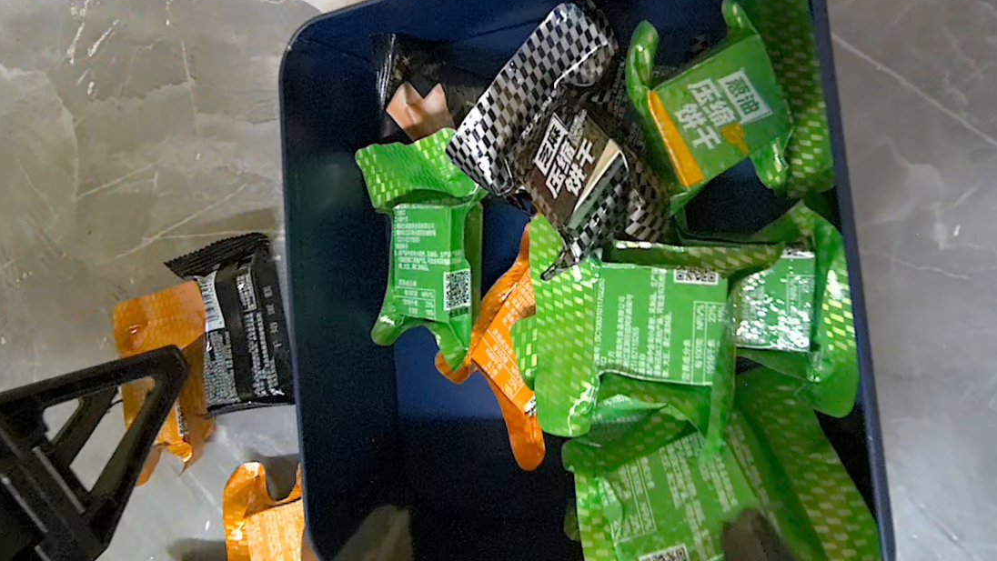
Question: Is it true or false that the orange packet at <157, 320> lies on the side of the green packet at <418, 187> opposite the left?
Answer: false

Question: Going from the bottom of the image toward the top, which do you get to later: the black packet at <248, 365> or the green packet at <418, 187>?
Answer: the green packet

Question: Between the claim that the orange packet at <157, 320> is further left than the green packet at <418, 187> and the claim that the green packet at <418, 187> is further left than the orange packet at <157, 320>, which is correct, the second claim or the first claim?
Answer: the first claim

